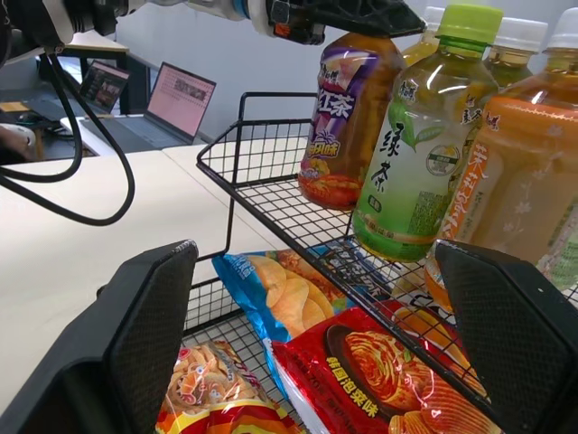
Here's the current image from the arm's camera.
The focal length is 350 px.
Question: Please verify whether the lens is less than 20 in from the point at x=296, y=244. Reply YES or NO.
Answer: YES

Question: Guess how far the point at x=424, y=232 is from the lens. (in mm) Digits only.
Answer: 218

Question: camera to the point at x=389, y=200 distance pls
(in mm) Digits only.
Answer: 216

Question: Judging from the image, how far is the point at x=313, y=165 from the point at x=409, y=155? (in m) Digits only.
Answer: 0.081

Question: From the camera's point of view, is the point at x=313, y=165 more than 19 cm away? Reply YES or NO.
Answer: YES

